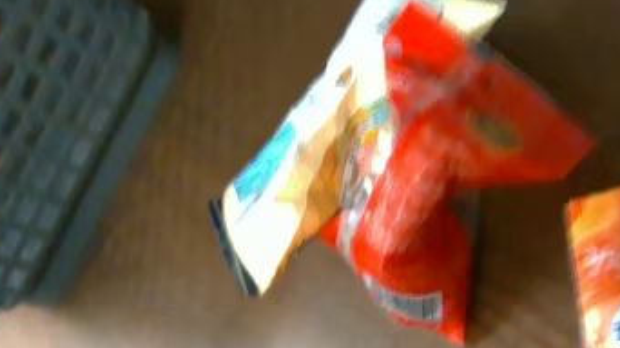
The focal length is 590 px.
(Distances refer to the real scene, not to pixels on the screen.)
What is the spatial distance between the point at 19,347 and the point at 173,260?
0.288m

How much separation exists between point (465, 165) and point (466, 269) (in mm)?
62

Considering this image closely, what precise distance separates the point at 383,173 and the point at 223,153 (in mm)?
275

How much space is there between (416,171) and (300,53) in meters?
0.265

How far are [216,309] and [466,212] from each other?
223mm

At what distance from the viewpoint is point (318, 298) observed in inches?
14.83

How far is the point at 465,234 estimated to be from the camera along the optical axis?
302 mm

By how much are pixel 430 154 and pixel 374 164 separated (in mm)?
31

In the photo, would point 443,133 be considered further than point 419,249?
No

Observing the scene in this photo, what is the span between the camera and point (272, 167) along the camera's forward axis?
36.3cm

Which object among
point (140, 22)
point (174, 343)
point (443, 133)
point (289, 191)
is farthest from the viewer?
point (140, 22)

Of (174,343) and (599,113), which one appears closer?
(599,113)

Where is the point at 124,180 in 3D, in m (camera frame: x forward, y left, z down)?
(0.639, 0.196, 0.008)

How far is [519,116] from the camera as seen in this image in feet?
0.883

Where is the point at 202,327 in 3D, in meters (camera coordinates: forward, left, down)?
(0.449, 0.082, 0.118)

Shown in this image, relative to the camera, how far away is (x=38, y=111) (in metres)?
0.573

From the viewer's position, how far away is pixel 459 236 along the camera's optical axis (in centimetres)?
29.8

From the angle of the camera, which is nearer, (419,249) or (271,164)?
(419,249)

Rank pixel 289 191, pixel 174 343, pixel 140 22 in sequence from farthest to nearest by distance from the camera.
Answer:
pixel 140 22 → pixel 174 343 → pixel 289 191

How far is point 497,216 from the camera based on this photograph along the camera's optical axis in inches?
12.17

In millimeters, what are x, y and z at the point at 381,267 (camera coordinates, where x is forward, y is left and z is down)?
(275, -34, 44)

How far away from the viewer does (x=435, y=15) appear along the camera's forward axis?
11.78 inches

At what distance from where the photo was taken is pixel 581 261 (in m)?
0.236
